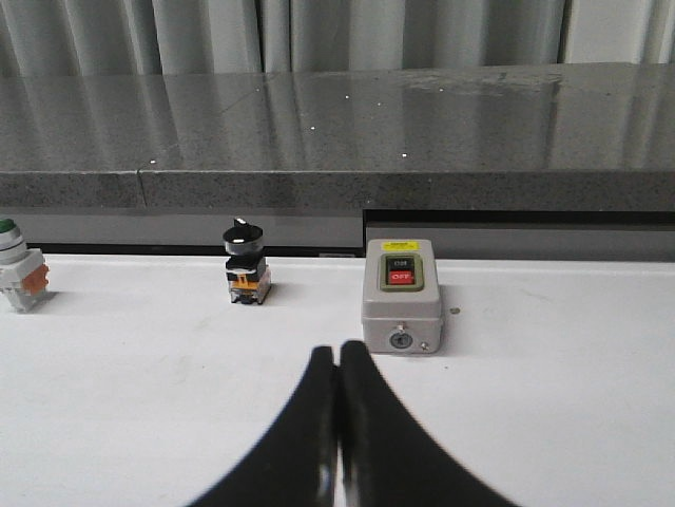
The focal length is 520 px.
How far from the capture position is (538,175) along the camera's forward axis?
1.529ft

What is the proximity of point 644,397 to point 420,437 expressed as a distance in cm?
34.0

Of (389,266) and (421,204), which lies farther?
(421,204)

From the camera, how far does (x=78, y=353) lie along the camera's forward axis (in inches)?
16.31

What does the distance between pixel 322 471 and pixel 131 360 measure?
1.234 ft

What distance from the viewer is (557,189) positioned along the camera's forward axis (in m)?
0.469

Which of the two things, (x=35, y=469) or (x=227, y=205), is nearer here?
(x=35, y=469)

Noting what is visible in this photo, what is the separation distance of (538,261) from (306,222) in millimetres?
233

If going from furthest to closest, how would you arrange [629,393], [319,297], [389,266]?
[319,297] > [389,266] > [629,393]

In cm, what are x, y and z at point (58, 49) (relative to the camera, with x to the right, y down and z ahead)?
(-61.1, -42.5, 116.2)

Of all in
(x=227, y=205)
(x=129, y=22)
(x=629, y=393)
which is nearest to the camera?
(x=629, y=393)

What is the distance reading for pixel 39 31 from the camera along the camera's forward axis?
1133mm

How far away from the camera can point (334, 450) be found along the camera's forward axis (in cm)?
7.5

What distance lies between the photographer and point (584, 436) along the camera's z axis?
1.047 ft

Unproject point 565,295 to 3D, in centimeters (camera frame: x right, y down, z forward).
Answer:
(20.3, 4.7, 45.7)

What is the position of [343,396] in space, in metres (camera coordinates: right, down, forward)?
(0.002, 0.026, 0.088)

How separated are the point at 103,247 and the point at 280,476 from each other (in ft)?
1.846

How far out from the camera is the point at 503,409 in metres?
0.342

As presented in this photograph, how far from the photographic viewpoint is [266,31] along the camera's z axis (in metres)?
1.047

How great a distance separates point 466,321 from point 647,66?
2.537ft

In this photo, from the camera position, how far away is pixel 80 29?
1.101 m

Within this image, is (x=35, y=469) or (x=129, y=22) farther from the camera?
(x=129, y=22)

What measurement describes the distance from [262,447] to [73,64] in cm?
131.7
